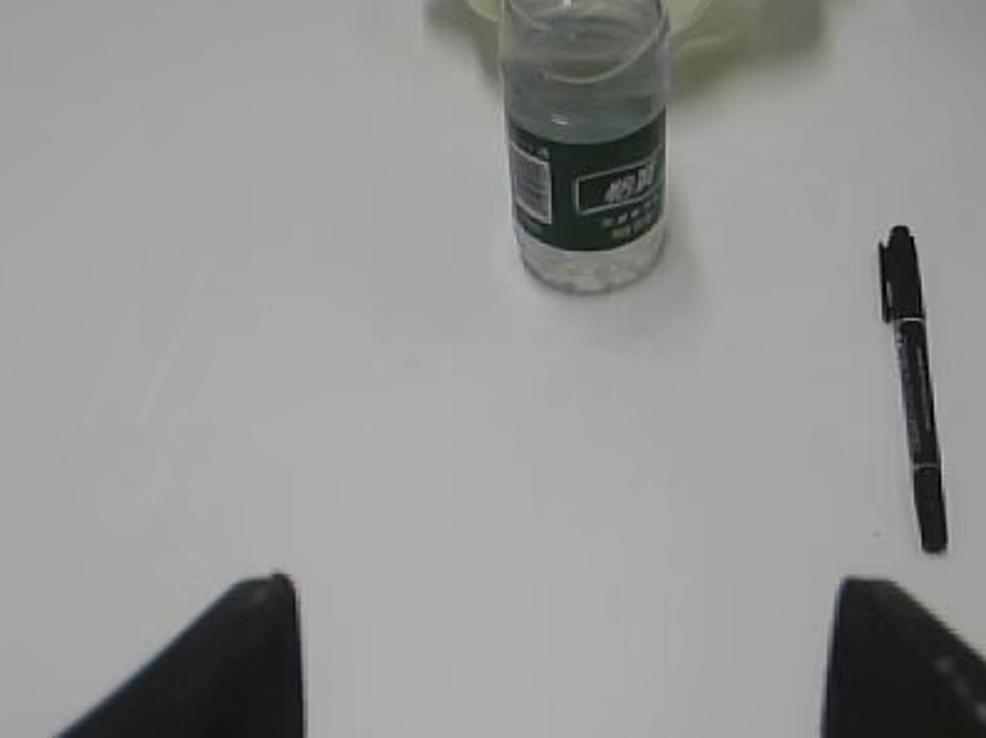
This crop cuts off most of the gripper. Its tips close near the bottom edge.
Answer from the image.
The lateral correction needed for the pen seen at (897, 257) is to the right.
The lateral correction needed for the bottle is to the right.
Depth-wise, along the approach, the pen lies in front of the fingers by 350 mm.
